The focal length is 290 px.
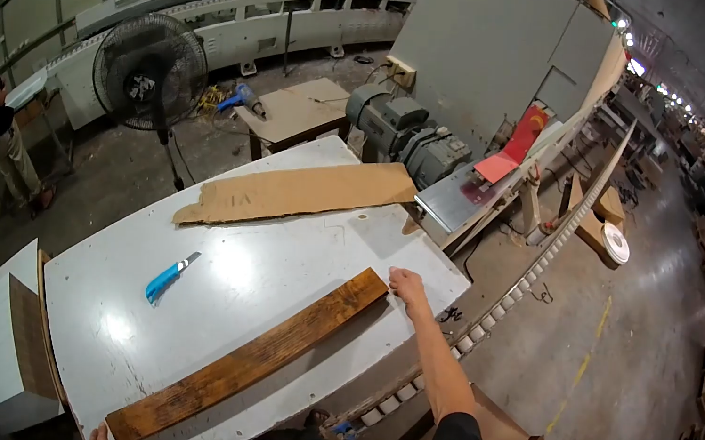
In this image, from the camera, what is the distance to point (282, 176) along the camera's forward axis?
0.877 metres

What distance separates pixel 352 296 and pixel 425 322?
181 mm

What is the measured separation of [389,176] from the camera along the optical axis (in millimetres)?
948

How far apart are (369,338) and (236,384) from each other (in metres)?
0.323

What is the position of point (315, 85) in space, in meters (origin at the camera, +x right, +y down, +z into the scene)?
(-0.216, -0.741, 1.490)

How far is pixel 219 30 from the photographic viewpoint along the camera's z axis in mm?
2131

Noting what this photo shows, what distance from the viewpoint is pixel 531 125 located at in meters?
0.810

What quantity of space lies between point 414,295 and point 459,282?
27.2 centimetres

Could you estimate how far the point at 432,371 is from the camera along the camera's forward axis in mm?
439

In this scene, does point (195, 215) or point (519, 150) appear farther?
point (519, 150)

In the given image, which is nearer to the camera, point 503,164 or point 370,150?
point 503,164

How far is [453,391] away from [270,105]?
1365mm

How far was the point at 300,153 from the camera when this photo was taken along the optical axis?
0.957 m

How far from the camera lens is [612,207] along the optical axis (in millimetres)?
2260

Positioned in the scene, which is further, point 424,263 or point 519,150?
point 519,150

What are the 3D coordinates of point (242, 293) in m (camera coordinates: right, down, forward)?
(-0.273, 0.180, 0.668)

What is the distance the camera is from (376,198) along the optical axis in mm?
885

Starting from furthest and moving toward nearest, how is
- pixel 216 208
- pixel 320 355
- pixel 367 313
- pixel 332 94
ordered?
pixel 332 94 > pixel 216 208 > pixel 367 313 > pixel 320 355

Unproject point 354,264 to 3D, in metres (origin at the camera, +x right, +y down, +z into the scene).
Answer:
(0.005, 0.115, 0.757)

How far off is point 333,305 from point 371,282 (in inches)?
4.23

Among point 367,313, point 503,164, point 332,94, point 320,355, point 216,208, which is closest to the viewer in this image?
point 320,355

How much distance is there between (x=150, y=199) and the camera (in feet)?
5.567

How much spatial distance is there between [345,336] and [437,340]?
9.76 inches
